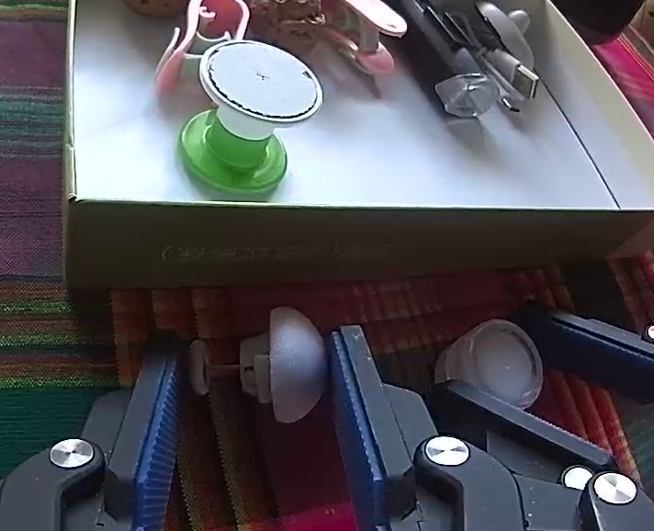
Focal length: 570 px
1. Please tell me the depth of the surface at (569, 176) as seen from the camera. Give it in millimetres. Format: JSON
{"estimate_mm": 243}
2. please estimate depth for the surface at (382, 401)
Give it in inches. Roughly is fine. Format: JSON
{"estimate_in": 4}
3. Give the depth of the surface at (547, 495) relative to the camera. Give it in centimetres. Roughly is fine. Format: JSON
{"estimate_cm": 8}
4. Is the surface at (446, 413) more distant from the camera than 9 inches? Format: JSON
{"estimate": false}
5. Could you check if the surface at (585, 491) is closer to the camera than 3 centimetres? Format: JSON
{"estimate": false}
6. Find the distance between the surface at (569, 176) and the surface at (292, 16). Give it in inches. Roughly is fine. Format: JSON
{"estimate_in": 6}
